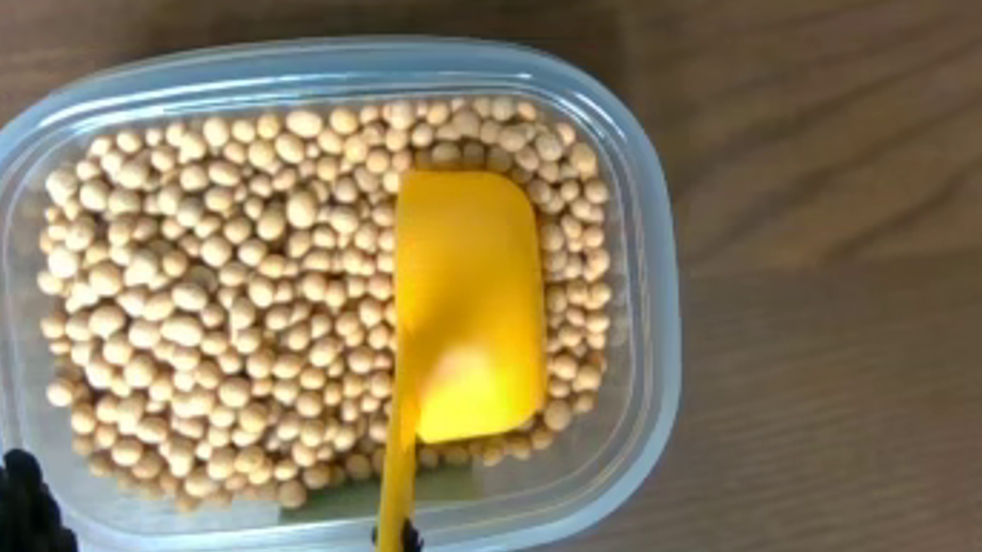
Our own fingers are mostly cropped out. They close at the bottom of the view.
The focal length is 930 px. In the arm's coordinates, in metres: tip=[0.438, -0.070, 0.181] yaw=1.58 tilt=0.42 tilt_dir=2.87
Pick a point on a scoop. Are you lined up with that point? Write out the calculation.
Scoop: pixel (465, 258)
Spot straight below the gripper: (436, 331)
Gap right in the image ≈ 0.007 m
Gap up in the image ≈ 0.016 m
Image right, in the arm's axes = (cos(yaw), sin(yaw)) = (cos(1.58), sin(1.58)) = (-0.009, 1.000)
Image up, in the arm's axes = (-sin(yaw), cos(yaw)) = (-1.000, -0.009)
Move = gap right * image right + gap up * image up = 0.007 * (-0.009, 1.000) + 0.016 * (-1.000, -0.009) = (-0.016, 0.007) m
Goal = tip + move = (0.438, -0.070) + (-0.016, 0.007) = (0.422, -0.063) m
Length of the move = sqrt((-0.016)^2 + 0.007^2) = 0.017 m
Lined up (within 0.02 m)? 0.017 < 0.02, so yes
